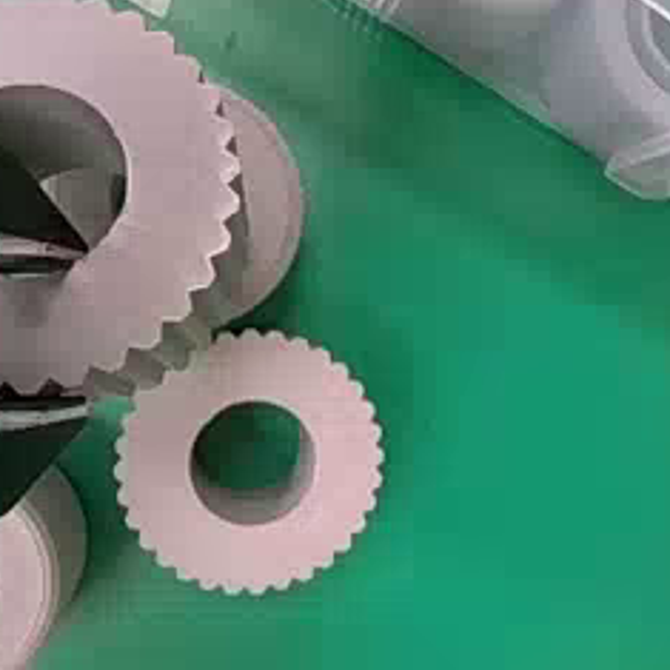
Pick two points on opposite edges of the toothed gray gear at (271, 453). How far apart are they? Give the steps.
Real size ≈ 10.3 cm
Edges: (144, 542), (364, 389)
Apparent size = √((364 − 144)² + (542 − 389)²) = 268 px
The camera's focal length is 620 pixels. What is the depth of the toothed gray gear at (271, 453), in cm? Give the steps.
Depth = focal length × real size / apparent size = 620 × 10.3 / 268 = 23.8 cm
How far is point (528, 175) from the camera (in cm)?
31.3
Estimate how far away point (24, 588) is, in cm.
22.2
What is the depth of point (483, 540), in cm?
31.5
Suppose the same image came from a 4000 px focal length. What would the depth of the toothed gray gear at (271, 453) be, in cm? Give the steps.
Depth = focal length × real size / apparent size = 4000 × 10.3 / 268 = 153.7 cm
